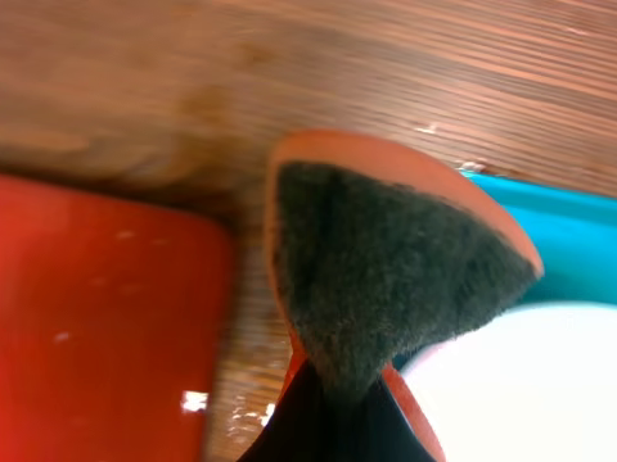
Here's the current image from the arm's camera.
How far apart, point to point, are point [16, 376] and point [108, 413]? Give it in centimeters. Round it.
about 6 cm

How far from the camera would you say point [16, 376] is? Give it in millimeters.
about 275 mm

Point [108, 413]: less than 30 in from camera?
yes

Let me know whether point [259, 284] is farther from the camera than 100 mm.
yes

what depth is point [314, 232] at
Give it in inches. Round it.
about 3 in

